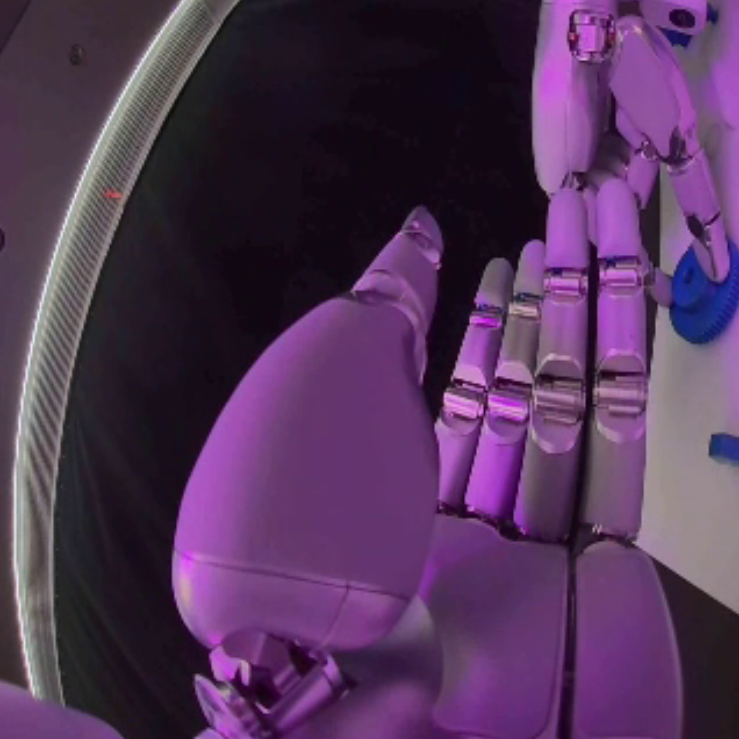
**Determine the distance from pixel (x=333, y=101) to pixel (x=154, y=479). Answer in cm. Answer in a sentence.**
I'd say 106 cm.

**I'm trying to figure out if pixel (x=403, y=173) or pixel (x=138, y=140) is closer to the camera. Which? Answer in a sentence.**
Pixel (x=403, y=173) is the nearer one.

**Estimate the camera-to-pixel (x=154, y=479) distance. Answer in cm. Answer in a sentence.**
The depth is 85 cm.

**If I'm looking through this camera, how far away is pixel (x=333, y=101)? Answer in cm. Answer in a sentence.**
I'd estimate 77 cm.

